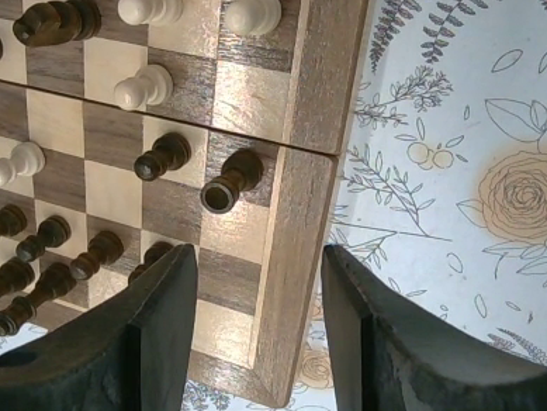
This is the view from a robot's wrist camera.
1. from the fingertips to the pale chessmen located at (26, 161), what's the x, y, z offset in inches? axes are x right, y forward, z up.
[-4.3, 4.3, 1.3]
